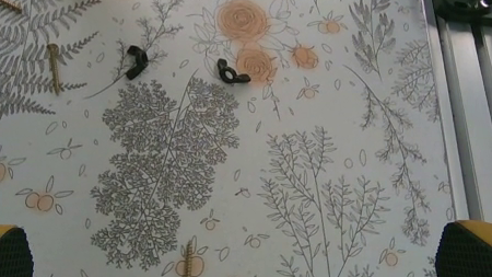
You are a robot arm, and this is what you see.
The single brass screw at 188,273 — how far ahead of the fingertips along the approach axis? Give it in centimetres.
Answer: Around 10.4 cm.
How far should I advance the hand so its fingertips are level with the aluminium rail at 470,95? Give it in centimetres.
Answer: Around 21.9 cm.
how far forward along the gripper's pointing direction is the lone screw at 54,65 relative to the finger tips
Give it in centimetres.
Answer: Around 20.3 cm.
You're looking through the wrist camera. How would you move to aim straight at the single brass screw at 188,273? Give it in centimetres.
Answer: Left 2.4 cm / down 12.9 cm.
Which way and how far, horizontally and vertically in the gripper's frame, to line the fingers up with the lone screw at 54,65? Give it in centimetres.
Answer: Left 12.2 cm / down 4.3 cm.
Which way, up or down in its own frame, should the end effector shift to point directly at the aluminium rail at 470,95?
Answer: Down.
